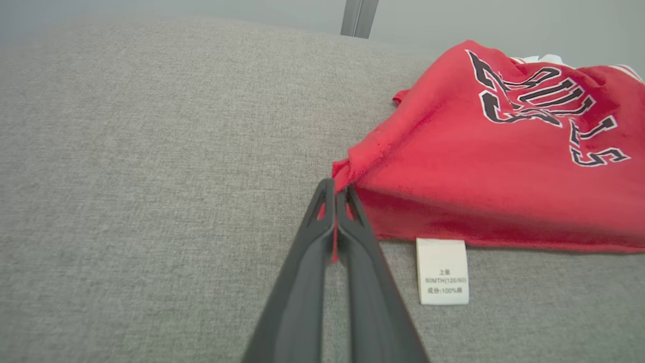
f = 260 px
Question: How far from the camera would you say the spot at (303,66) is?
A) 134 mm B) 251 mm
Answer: B)

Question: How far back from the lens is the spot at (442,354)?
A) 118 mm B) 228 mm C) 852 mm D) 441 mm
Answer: A)

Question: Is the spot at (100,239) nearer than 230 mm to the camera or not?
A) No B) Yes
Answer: B)

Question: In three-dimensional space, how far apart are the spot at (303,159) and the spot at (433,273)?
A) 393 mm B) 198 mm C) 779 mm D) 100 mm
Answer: D)

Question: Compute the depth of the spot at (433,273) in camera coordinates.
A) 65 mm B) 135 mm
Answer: B)

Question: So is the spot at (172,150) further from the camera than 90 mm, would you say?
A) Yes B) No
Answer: A)

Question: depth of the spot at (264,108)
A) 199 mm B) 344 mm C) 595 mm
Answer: A)

